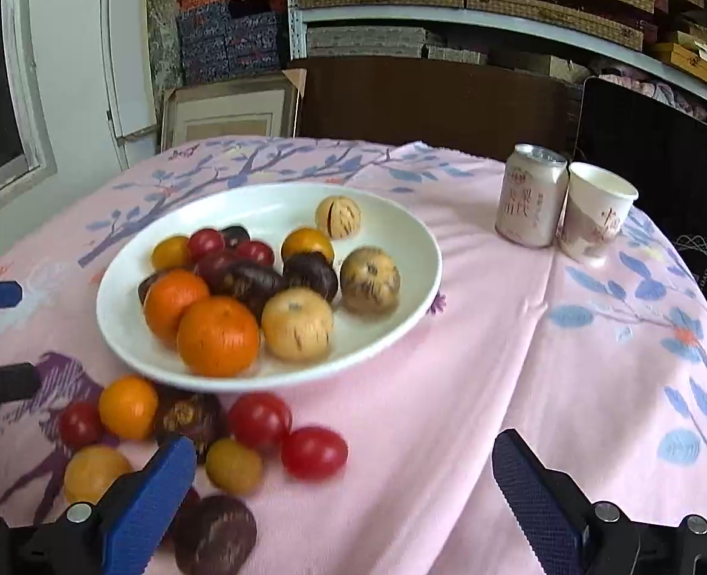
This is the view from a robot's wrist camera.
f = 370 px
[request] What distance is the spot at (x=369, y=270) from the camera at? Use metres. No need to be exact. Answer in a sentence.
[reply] Measured from the camera, the spot at (x=369, y=270) is 0.23 m away.
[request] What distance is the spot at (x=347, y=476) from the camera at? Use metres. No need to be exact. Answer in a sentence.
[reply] Measured from the camera, the spot at (x=347, y=476) is 0.16 m away.
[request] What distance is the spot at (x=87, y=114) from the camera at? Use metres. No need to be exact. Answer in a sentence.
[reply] Measured from the camera, the spot at (x=87, y=114) is 1.04 m away.
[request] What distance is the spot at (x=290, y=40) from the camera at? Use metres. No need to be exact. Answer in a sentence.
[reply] Measured from the camera, the spot at (x=290, y=40) is 1.08 m away.
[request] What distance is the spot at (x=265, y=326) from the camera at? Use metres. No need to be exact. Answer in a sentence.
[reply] Measured from the camera, the spot at (x=265, y=326) is 0.20 m away.
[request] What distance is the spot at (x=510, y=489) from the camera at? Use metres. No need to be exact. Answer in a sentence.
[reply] Measured from the camera, the spot at (x=510, y=489) is 0.09 m away.
